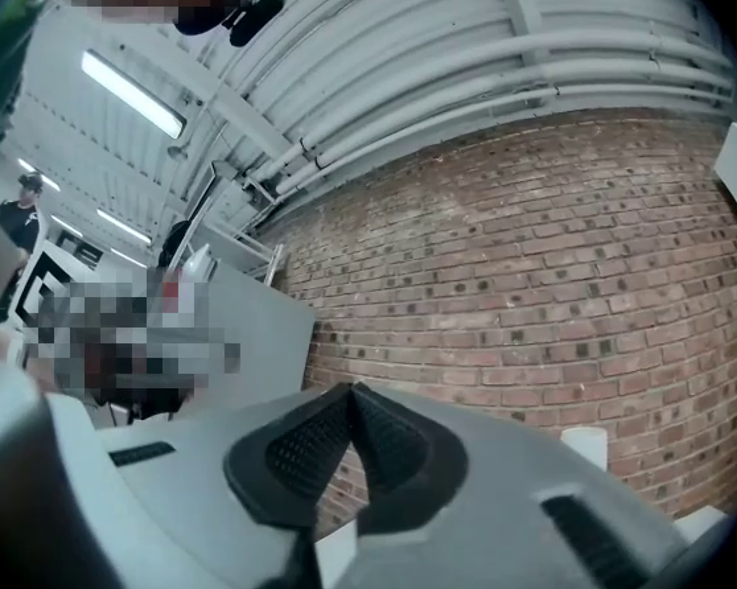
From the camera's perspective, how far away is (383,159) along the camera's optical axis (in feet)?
4.00

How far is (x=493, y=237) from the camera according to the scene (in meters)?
0.67

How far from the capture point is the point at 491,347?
558mm

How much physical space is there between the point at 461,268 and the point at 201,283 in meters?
0.86

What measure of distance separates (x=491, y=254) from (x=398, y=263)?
0.37 m

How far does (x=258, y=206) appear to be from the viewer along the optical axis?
1730 millimetres

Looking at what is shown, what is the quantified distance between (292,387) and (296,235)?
3.714 feet

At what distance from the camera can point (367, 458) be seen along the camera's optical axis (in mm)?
88

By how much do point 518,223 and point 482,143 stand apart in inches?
23.15

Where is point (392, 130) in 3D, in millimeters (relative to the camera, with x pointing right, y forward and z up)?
(159, 955, 944)

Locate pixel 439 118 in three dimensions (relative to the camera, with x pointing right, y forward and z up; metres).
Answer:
(0.399, 0.836, 0.935)

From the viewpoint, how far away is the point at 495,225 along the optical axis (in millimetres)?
681

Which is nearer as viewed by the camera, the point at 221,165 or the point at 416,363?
the point at 416,363

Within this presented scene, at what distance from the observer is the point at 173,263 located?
740 mm

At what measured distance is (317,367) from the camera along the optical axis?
2.853 ft

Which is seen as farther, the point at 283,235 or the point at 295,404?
the point at 283,235

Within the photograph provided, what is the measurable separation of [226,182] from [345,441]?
2240mm

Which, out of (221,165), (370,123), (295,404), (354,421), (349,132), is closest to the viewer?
(295,404)

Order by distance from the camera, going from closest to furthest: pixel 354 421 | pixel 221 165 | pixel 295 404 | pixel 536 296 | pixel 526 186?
pixel 295 404 → pixel 354 421 → pixel 536 296 → pixel 526 186 → pixel 221 165

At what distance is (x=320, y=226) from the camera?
131.9 centimetres

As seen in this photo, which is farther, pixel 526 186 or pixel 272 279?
pixel 272 279

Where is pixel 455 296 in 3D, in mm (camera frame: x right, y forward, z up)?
(302, 678, -8)

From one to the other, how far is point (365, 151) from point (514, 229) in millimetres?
957
